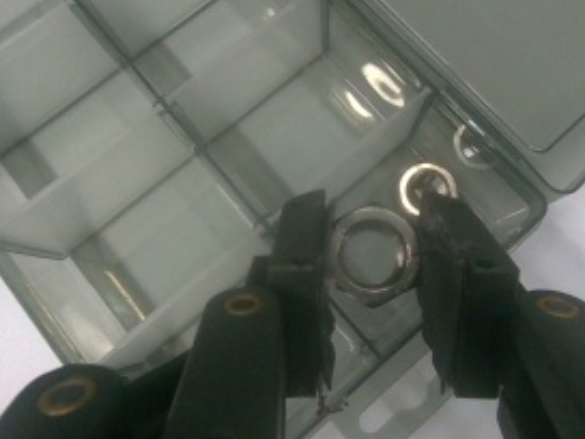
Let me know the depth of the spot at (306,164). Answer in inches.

about 6.9 in

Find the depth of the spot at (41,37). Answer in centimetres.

about 15.3 cm

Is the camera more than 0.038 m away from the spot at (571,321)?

yes

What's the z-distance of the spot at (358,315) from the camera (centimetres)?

about 16.1 cm

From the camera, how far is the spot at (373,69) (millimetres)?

about 179 mm

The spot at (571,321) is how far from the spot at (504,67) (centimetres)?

about 14.0 cm

